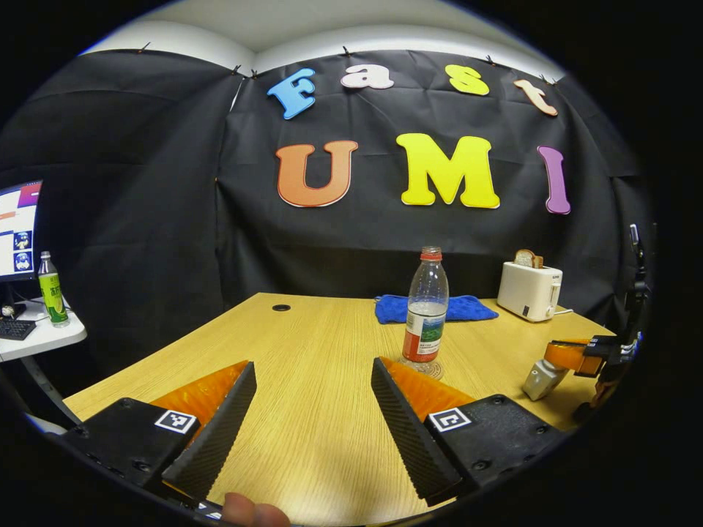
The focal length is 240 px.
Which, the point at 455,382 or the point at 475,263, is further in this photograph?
the point at 475,263

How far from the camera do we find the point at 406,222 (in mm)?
677

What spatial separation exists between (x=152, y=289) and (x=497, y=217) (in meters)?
1.126

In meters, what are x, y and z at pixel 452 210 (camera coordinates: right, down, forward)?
(0.318, -0.183, 0.653)

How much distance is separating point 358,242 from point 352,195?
17.1cm

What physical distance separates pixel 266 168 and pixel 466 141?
2.365 feet

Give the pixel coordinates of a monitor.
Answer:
(3, 231)

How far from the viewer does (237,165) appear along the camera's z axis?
736mm

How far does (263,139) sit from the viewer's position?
746 millimetres

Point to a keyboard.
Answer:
[6, 328]

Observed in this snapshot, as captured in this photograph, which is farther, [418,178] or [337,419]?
[418,178]

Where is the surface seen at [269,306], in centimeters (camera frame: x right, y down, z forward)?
(-22.9, 13.9, 61.8)

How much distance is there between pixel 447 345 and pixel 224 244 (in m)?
0.793

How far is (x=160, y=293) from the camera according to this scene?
547 mm

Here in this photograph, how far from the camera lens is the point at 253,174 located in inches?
29.10

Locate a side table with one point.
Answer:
(42,337)

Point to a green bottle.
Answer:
(51, 290)

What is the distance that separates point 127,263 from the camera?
43.8 cm

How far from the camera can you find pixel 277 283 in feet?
2.589

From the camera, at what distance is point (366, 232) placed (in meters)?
0.696

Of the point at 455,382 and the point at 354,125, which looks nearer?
the point at 455,382
